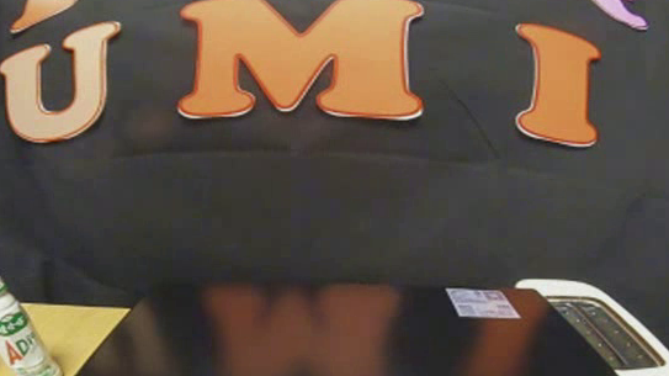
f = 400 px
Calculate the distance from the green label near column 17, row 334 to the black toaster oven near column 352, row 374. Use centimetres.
Around 42.3 cm, point to point.
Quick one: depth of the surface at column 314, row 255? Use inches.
Looks like 26.5 in.
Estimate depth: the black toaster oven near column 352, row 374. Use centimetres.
I'd estimate 20.4 cm.
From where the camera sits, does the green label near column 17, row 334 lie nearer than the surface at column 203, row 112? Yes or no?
yes
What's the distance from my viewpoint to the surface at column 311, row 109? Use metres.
Close to 0.630 m.
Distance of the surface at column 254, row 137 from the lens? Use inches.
Roughly 25.3 in.
